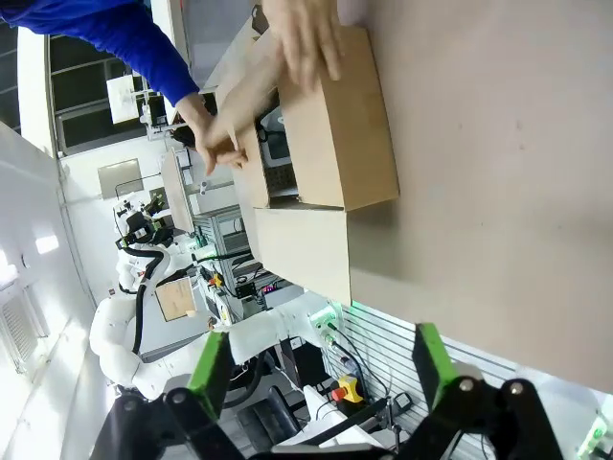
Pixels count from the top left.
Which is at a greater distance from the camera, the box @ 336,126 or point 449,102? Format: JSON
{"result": "box @ 336,126"}

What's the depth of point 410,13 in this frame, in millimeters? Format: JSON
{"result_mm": 372}

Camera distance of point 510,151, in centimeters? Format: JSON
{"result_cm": 32.1}

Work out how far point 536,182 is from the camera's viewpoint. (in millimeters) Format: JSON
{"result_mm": 300}

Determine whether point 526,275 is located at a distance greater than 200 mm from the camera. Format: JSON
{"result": true}

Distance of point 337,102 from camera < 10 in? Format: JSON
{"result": false}

